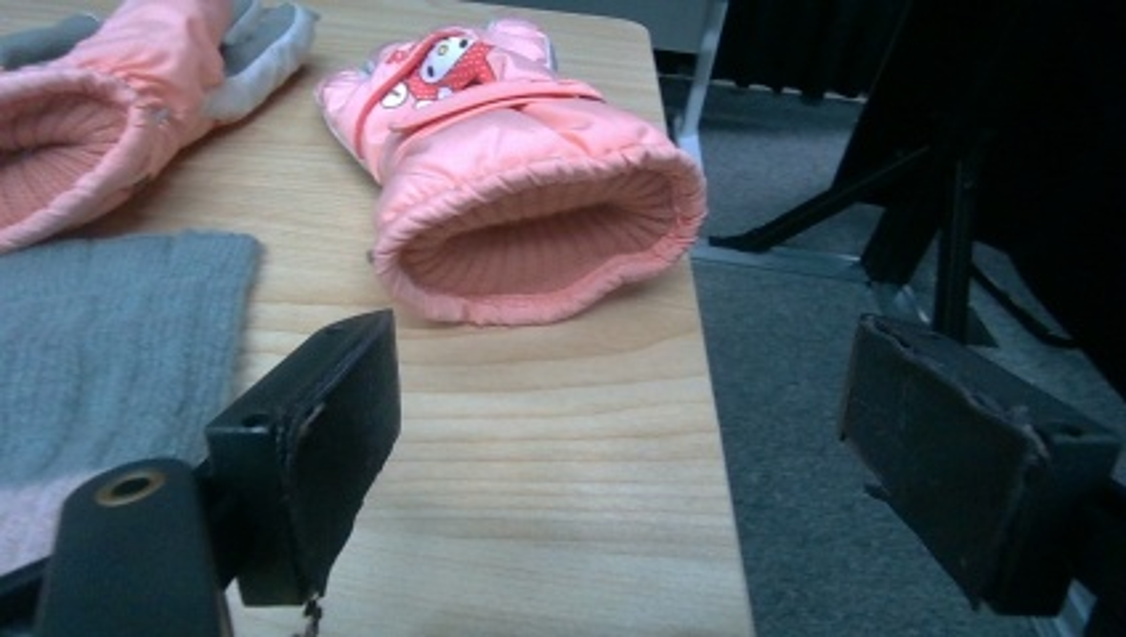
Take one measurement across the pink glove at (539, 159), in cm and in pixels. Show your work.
Physical size ≈ 7.5 cm
Opposite edges: (377, 216), (646, 123)
Size in pixels = √((646 - 377)² + (216 - 123)²) = 285 px
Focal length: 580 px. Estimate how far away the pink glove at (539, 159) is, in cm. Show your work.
Distance = focal length · physical size / size in pixels = 580 · 7.5 / 285 = 15.3 cm
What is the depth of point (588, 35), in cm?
41.0
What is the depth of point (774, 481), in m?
0.856
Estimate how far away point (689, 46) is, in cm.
143.7
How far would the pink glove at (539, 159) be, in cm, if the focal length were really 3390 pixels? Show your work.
Distance = focal length · physical size / size in pixels = 3390 · 7.5 / 285 = 89.2 cm
